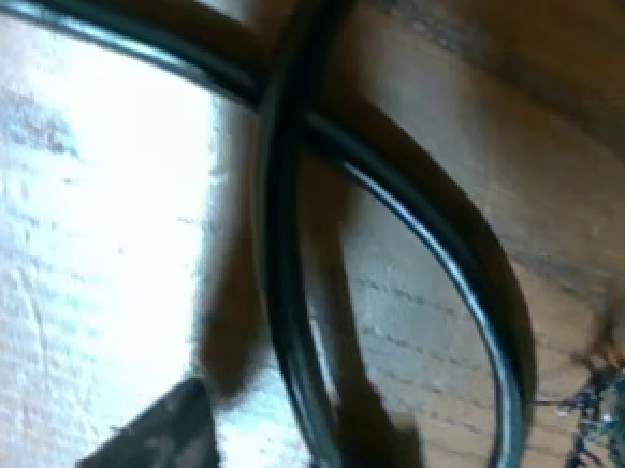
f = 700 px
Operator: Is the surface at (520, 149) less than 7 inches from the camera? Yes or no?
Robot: yes
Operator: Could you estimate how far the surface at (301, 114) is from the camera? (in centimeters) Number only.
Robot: 7
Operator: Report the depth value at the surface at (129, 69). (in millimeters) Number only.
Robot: 74
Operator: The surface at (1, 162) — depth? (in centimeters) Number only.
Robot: 8
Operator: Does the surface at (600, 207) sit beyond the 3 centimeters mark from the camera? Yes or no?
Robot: yes
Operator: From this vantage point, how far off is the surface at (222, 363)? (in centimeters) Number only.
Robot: 10
